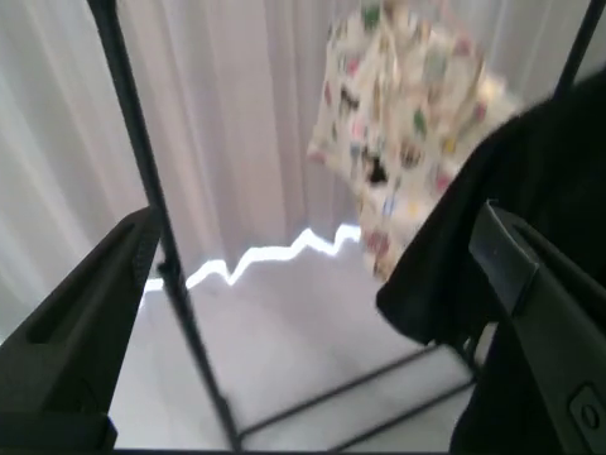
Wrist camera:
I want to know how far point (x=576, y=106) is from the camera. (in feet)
0.9ft.
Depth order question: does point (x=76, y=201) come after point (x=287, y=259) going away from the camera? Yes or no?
No.
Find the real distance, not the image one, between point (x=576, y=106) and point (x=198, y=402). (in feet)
4.0ft.
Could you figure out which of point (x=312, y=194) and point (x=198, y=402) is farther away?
Point (x=312, y=194).
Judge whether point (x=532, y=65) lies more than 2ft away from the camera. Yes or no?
Yes.
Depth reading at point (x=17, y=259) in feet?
4.1ft.
